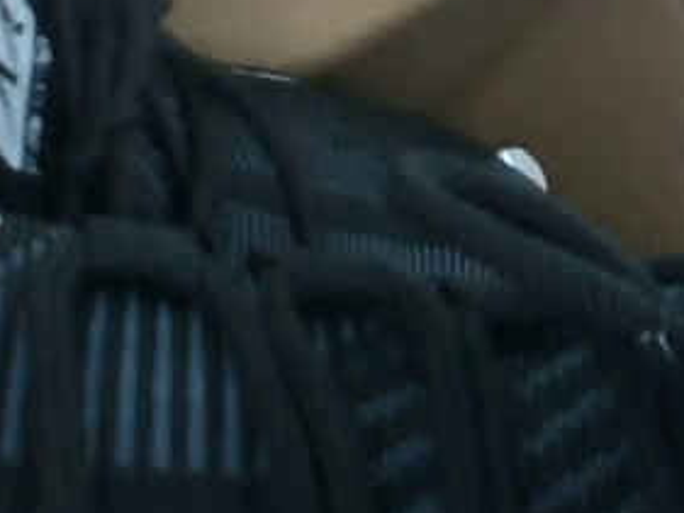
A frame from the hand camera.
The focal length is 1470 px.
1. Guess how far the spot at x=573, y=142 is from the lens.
0.35 m.
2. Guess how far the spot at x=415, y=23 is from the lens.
0.35 m.
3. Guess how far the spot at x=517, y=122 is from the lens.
0.36 m.
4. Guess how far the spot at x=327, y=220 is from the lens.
0.27 m.
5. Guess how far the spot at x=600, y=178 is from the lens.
0.34 m.
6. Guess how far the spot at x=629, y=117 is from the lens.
0.33 m.
